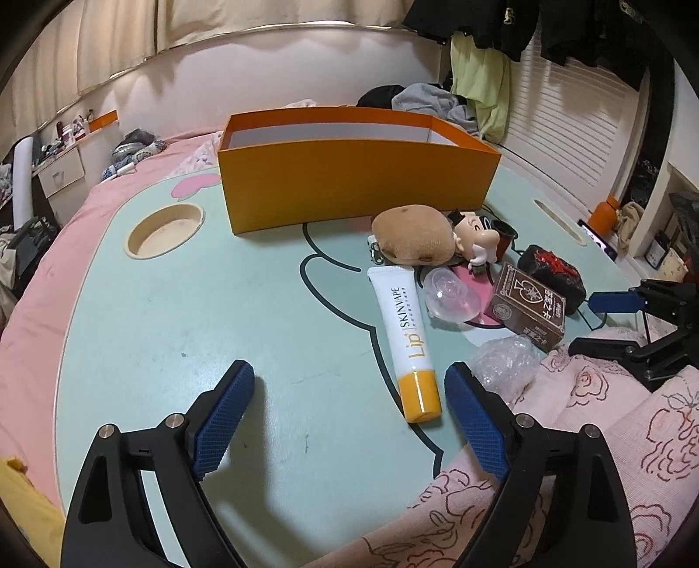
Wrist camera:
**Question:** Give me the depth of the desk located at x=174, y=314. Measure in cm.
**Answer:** 13.7 cm

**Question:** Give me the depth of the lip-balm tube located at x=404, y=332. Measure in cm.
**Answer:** 12.3 cm

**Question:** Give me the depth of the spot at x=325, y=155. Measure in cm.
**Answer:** 16.0 cm

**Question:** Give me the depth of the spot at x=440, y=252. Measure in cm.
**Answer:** 15.5 cm

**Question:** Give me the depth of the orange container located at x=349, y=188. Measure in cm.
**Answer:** 18.6 cm

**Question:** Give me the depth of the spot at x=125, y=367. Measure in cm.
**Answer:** 10.8 cm

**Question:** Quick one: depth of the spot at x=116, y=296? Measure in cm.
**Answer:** 13.8 cm

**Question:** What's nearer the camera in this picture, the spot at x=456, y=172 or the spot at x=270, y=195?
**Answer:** the spot at x=270, y=195

